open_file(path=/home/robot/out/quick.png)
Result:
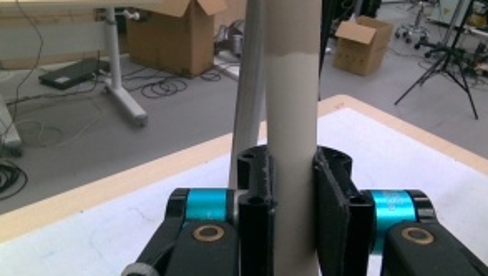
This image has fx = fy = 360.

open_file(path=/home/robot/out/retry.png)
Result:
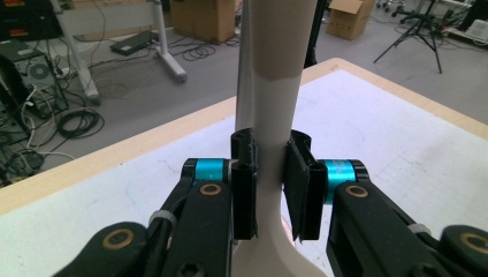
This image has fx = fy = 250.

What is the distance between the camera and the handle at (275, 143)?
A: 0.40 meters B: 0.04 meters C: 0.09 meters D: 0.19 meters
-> C
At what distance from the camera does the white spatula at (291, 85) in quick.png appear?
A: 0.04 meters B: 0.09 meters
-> B
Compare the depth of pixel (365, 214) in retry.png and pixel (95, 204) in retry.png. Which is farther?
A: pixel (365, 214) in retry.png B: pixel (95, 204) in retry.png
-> B
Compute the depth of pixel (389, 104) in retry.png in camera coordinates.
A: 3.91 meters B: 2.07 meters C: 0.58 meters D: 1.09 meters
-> C
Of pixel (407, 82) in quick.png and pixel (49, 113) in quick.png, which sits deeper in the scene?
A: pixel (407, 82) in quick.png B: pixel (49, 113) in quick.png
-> A
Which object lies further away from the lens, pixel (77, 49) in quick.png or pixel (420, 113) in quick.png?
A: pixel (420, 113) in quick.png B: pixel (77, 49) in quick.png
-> A
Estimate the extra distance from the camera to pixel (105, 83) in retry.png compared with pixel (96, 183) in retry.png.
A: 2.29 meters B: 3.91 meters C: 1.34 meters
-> C
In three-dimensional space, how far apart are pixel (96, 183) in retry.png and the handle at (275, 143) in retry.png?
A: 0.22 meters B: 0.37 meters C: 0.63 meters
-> B
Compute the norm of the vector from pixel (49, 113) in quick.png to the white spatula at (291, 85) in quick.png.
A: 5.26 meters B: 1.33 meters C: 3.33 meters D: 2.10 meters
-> D
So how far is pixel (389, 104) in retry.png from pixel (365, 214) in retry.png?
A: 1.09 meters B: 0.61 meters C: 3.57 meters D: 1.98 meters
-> B
